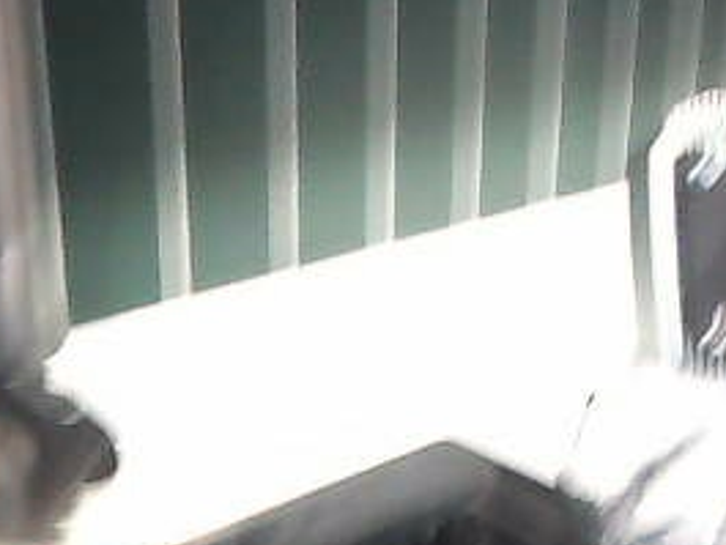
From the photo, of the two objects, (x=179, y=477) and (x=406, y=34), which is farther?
(x=406, y=34)

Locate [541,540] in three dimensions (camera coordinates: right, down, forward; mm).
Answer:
(83, 126, 588)

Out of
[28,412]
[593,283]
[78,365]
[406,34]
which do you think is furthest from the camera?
[593,283]

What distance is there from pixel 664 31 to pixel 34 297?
1.873ft

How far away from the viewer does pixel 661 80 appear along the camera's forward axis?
0.932 m

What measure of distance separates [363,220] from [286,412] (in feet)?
0.451

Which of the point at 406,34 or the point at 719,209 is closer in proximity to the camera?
the point at 719,209

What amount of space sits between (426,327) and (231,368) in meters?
0.157

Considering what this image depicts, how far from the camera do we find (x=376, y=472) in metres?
0.609

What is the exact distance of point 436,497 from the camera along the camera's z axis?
59.1cm

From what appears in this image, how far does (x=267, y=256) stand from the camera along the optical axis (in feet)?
2.337

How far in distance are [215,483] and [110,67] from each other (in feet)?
0.696

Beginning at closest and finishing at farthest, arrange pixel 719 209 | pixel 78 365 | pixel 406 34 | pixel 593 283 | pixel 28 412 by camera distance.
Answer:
pixel 719 209 → pixel 28 412 → pixel 78 365 → pixel 406 34 → pixel 593 283

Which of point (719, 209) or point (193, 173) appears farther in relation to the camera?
point (193, 173)

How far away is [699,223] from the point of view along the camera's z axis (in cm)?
33.6

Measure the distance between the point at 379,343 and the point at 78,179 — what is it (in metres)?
0.241

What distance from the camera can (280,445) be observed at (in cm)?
64.6

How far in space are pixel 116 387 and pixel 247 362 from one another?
88mm

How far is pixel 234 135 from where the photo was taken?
2.212ft

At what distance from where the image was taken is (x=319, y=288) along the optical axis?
73.3cm

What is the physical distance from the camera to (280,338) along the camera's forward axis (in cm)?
71.9

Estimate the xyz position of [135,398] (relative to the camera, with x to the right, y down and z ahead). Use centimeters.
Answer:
(-12.2, 6.7, 65.8)

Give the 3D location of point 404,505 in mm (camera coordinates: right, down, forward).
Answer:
(19, 109, 581)
